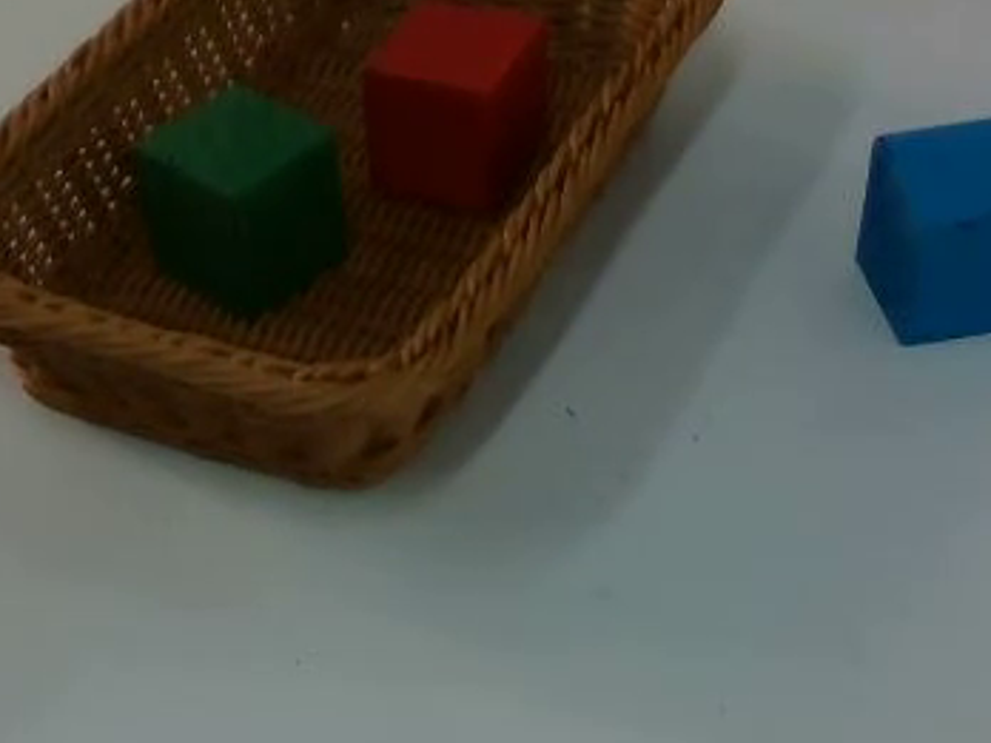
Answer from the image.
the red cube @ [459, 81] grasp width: 67 millimetres
